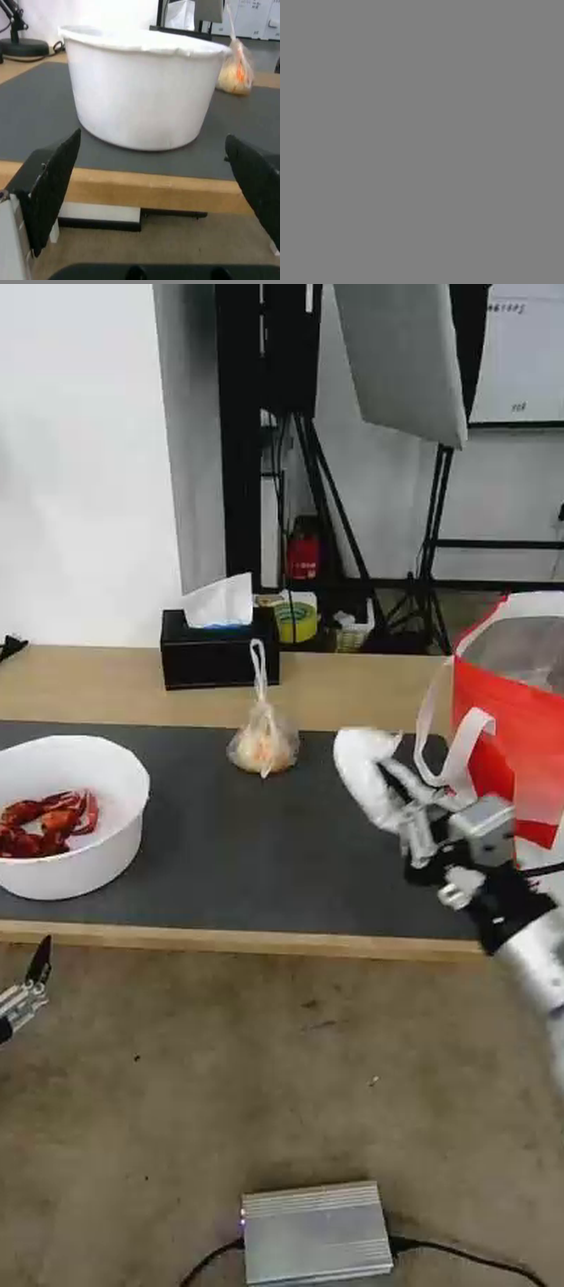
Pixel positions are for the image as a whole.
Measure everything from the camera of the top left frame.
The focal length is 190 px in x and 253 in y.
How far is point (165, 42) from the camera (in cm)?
35.2
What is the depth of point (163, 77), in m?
0.178
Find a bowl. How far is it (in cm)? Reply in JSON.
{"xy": [142, 89], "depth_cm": 18.2}
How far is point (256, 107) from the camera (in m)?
0.393
